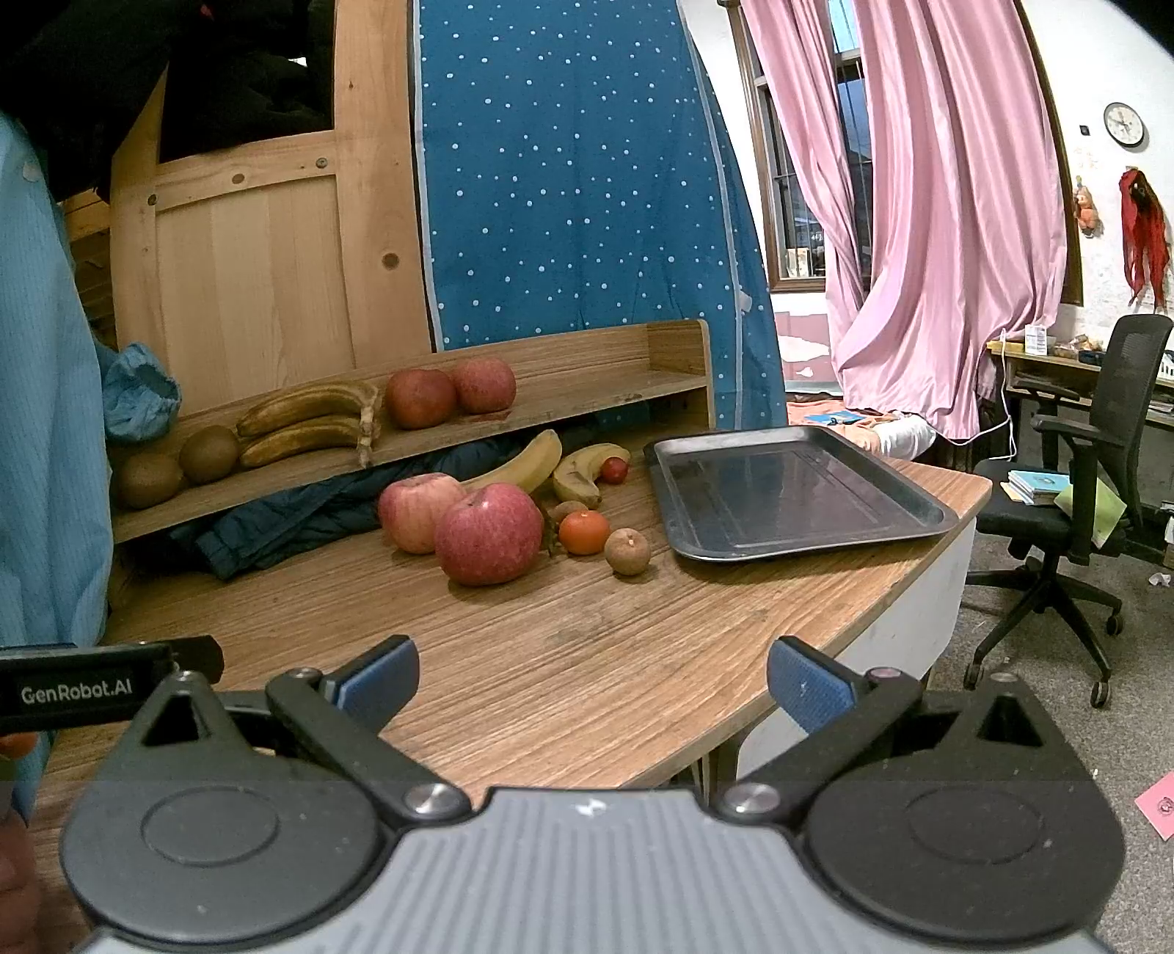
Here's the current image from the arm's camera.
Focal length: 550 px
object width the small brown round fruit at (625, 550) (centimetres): 2.6
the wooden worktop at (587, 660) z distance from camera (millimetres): 247
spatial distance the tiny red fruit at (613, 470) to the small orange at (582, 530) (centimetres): 14.9
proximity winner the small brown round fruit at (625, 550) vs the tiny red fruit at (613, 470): small brown round fruit
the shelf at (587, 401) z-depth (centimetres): 55.9
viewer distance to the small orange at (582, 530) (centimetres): 35.2
